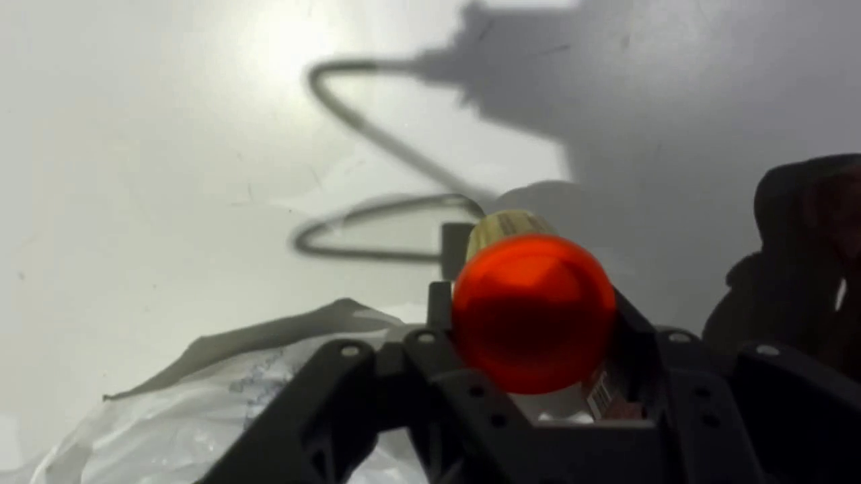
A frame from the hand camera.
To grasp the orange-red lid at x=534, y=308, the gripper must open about 0.048 m.
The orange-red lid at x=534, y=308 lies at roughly 0.146 m from the camera.
